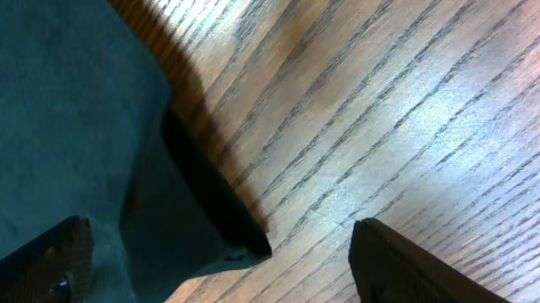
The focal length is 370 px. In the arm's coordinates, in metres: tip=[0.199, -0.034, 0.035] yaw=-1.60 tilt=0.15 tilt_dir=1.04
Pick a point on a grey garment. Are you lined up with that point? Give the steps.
Grey garment: at (14, 92)
Spot straight below the gripper: (237, 152)
Gap right in the picture ≈ -0.086 m
Gap up in the picture ≈ 0.020 m
Picture right, in the arm's axes = (cos(yaw), sin(yaw)) = (cos(-1.60), sin(-1.60)) = (-0.029, -1.000)
Picture up, in the arm's axes = (-sin(yaw), cos(yaw)) = (1.000, -0.029)
Move = gap right · picture right + gap up · picture up = -0.086 · (-0.029, -1.000) + 0.020 · (1.000, -0.029) = (0.022, 0.085) m
Target = tip + move = (0.199, -0.034) + (0.022, 0.085) = (0.221, 0.051) m
Distance to move = √(0.022² + 0.085²) = 0.088 m
Lined up (within 0.02 m)? 0.088 ≥ 0.02, so no
